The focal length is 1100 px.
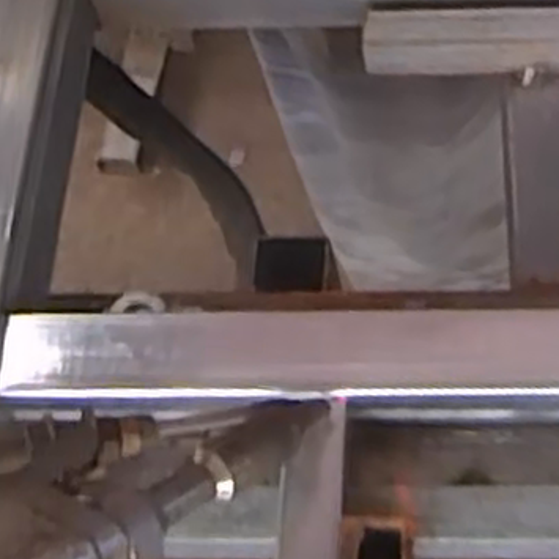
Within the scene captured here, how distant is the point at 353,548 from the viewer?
0.330m

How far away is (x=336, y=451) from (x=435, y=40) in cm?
17.8

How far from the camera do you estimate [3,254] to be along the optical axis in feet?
1.284

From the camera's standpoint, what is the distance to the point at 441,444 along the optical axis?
0.372 m

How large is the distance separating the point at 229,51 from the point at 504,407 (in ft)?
3.474

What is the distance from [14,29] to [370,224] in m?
0.412

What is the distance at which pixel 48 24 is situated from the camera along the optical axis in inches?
17.26

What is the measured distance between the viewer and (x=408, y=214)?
0.749 meters

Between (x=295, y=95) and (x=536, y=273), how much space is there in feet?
1.195

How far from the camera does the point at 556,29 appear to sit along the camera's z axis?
0.426m

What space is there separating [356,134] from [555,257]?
1.005 ft

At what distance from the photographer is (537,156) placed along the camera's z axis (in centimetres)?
42.5

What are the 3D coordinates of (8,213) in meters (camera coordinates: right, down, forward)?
(-0.093, -0.023, 0.398)

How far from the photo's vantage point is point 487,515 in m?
0.352

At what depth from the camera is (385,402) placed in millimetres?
364

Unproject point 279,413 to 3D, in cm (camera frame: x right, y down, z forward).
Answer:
(0.0, 4.0, 33.1)

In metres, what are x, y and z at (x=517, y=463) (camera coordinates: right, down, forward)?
(0.082, 0.064, 0.373)

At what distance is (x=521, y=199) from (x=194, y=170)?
49.8 cm
